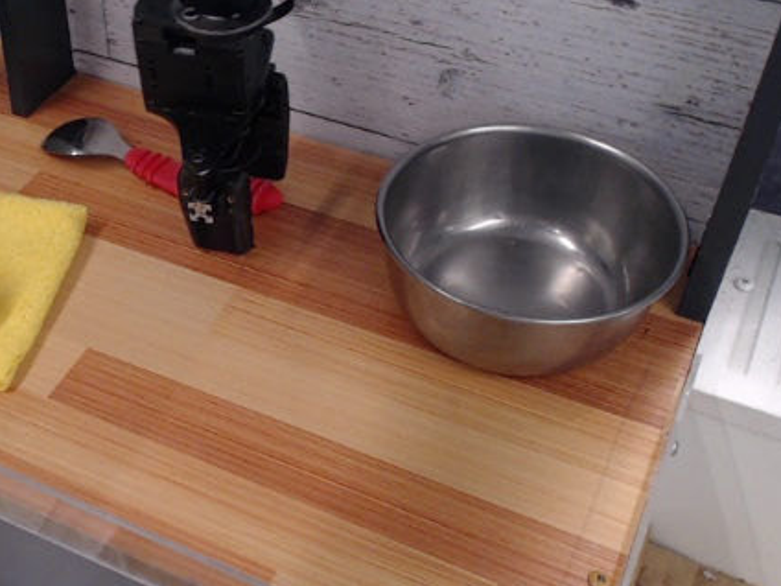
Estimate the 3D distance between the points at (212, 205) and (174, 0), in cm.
8.4
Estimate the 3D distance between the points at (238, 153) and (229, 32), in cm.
6.7
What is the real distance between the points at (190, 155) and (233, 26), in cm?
5.4
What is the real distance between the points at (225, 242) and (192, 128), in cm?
5.9
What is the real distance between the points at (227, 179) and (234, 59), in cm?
4.9
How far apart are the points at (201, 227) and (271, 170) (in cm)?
6.1
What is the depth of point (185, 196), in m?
0.473
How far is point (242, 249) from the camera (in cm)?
49.4
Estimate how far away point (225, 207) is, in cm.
47.1
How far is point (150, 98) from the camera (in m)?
0.473
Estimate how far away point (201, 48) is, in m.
0.447
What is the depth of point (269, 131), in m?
0.522
